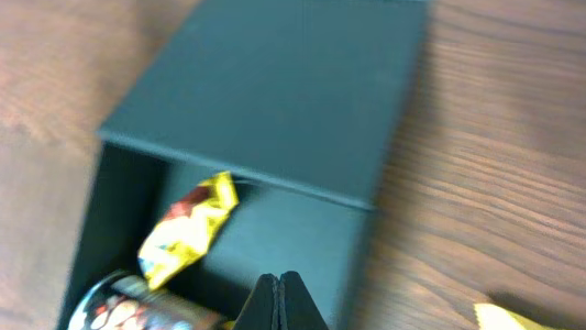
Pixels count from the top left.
viewer distance to the spot at pixel (579, 54) = 24.1 cm
depth reading for the spot at pixel (572, 35) = 24.4 cm
the spot at pixel (81, 171) vs the spot at pixel (332, 228) farther = the spot at pixel (81, 171)
